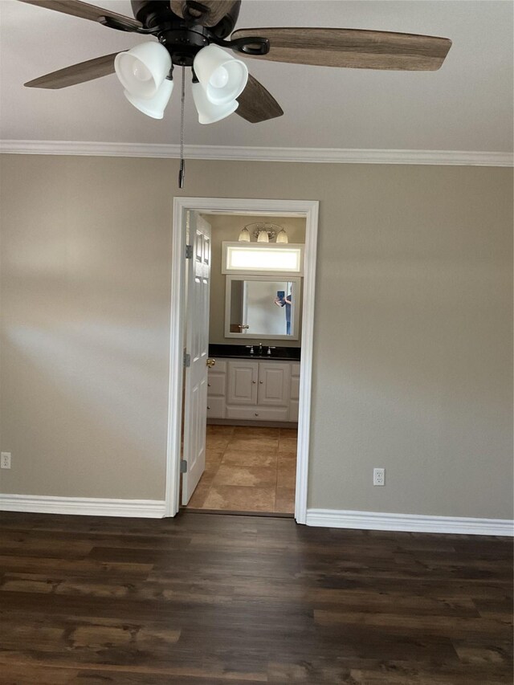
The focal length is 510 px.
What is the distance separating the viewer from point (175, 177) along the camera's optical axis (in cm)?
341

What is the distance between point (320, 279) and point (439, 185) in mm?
977

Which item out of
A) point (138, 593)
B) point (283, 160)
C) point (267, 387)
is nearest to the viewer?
point (138, 593)

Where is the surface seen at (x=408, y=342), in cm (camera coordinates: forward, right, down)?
(342, 101, 0)

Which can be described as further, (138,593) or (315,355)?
(315,355)

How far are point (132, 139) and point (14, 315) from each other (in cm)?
143

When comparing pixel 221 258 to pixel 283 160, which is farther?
pixel 221 258

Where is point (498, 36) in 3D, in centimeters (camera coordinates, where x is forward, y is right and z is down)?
(180, 85, -108)

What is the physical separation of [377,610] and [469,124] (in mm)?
2551

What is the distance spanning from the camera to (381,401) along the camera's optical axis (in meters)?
3.45

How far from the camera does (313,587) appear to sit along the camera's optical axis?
2.74m

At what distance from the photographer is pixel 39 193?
3.45 metres

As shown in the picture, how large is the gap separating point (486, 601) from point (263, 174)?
2.81 m

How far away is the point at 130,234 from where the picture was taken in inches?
136

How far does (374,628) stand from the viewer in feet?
7.91

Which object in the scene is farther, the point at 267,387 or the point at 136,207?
the point at 267,387

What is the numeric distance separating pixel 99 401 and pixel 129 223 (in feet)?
4.01

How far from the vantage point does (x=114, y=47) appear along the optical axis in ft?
6.58

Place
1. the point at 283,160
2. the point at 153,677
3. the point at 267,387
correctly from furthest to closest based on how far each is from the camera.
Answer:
1. the point at 267,387
2. the point at 283,160
3. the point at 153,677

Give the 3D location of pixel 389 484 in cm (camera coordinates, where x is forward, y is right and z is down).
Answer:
(347, 89, 96)

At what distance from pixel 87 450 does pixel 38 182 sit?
1.84 m

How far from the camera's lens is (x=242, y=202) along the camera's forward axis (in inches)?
134

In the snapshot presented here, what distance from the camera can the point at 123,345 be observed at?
3.49 m
